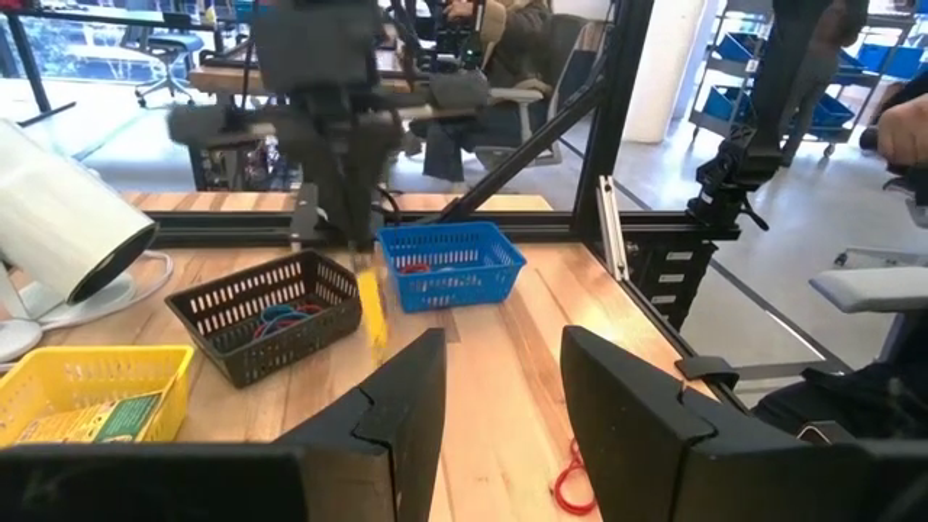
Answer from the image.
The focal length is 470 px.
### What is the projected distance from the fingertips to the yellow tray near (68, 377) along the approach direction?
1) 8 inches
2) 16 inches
1

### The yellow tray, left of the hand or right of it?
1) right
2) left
2

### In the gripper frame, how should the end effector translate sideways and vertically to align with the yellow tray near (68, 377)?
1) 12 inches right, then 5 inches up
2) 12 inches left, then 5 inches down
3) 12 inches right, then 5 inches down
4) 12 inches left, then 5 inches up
2

